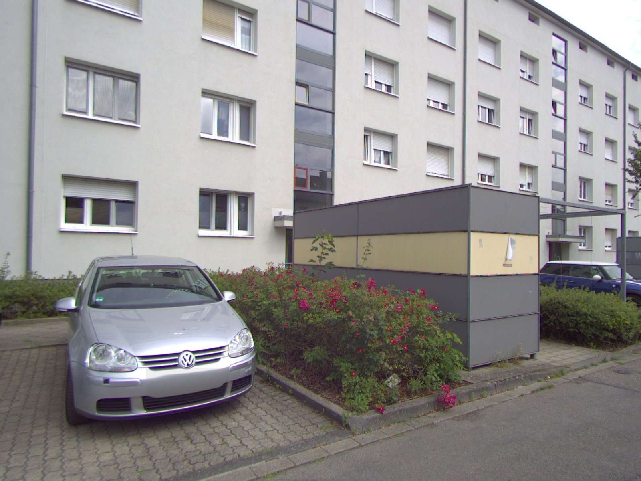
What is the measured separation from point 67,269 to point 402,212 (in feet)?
25.1

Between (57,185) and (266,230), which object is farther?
(266,230)

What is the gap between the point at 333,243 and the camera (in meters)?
7.34

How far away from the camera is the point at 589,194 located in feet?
81.7

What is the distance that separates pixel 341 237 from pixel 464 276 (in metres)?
2.69

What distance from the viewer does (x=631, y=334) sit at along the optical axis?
714 centimetres

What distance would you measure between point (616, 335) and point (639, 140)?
18657 millimetres

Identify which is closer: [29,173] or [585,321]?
[585,321]

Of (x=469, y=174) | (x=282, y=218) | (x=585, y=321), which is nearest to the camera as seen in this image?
(x=585, y=321)

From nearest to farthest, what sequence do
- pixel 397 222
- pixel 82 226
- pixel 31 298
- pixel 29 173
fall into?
pixel 397 222
pixel 31 298
pixel 29 173
pixel 82 226

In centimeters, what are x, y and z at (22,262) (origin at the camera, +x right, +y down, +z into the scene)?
(-701, 50, 912)

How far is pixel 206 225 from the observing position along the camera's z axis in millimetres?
11821

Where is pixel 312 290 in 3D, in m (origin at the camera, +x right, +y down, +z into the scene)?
(-0.12, 0.66, 5.50)

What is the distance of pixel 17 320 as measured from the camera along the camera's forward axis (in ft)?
24.7

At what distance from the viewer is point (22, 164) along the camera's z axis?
9.11 meters

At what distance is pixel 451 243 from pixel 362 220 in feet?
6.21

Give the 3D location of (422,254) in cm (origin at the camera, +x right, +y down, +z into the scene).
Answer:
(143, 19, 557)

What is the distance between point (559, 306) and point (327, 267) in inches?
163

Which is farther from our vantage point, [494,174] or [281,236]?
[494,174]

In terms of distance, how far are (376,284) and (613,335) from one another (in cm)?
466

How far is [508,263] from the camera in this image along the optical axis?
5.51 metres

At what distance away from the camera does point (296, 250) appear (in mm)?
8523

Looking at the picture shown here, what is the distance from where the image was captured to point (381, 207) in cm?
625
